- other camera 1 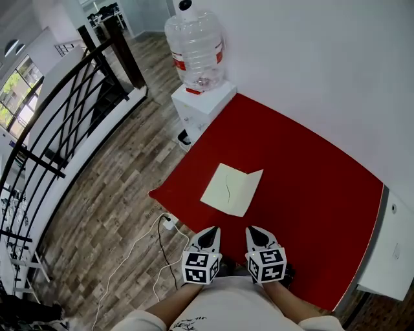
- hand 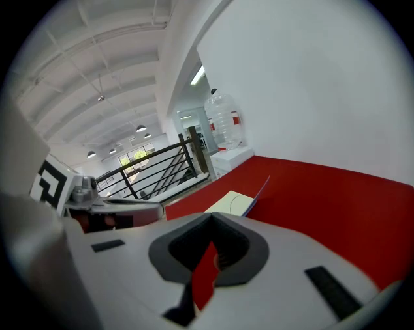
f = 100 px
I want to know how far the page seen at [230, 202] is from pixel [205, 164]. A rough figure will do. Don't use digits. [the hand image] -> two hundred two centimetres
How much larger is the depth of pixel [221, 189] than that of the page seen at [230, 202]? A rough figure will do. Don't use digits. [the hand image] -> twelve centimetres
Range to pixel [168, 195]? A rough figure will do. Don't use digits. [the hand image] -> two hundred twenty-two centimetres
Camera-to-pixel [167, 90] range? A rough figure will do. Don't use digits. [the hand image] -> two hundred six centimetres
